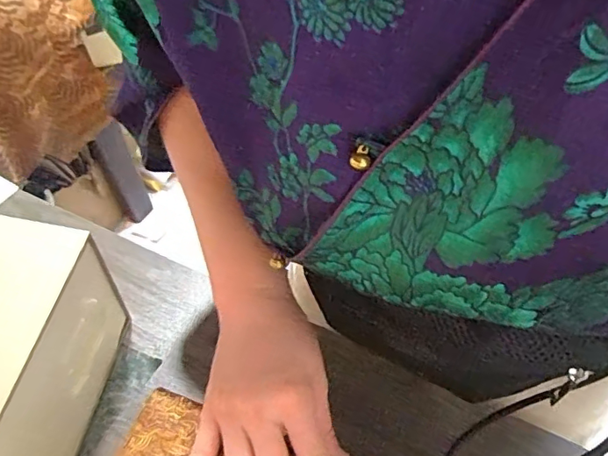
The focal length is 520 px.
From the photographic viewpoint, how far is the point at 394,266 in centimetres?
25.0

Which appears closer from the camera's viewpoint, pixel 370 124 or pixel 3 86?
pixel 370 124

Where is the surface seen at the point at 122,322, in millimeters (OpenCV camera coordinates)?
(-203, 106, 569)

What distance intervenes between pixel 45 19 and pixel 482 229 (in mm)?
1051

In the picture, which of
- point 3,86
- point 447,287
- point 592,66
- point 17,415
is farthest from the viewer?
point 3,86

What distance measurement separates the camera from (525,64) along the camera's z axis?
0.609 feet

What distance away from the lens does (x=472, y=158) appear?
0.21 m

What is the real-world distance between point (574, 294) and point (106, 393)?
48.2 centimetres

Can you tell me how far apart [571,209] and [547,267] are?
32 mm

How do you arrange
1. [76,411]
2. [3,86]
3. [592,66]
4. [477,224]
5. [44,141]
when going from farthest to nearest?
[44,141] > [3,86] > [76,411] > [477,224] > [592,66]

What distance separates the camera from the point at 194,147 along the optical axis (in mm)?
376

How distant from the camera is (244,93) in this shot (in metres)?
0.26

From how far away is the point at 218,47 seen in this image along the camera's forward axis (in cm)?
24.7

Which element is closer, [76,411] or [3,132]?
[76,411]

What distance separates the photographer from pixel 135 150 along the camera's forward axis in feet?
5.20

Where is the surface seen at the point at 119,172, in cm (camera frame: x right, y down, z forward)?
(-52.8, -15.6, 149.4)

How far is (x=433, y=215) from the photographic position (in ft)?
0.74

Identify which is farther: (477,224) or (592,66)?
(477,224)

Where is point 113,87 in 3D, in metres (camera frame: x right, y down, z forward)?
(-0.458, -0.335, 1.269)

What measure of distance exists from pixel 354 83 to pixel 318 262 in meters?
0.09

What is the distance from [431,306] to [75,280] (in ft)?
1.06

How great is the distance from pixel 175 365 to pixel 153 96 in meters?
0.31

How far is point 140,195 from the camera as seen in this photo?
156.0 cm
